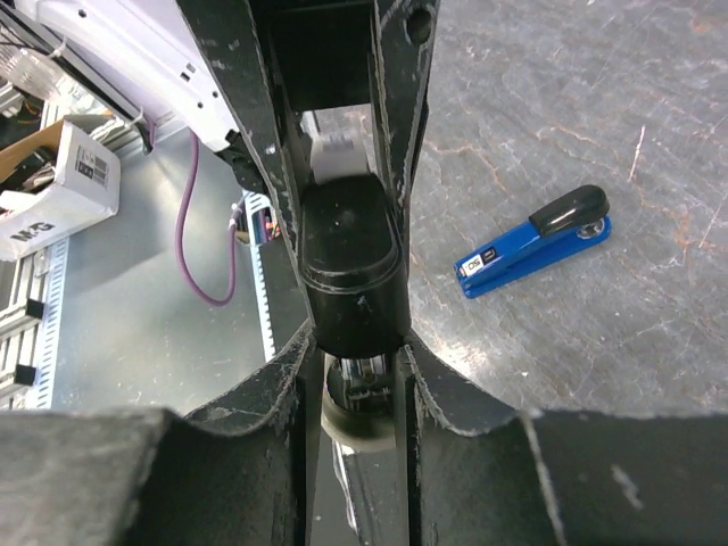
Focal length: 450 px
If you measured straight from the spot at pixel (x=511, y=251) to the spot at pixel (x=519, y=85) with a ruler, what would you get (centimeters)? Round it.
approx. 25 cm
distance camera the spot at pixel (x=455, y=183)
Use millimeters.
approx. 509 mm
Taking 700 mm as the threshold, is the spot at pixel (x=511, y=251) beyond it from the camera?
no
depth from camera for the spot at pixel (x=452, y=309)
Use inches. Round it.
approx. 18 in
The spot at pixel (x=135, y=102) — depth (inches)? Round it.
approx. 29 in
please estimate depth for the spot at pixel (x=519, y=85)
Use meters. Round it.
approx. 0.53 m
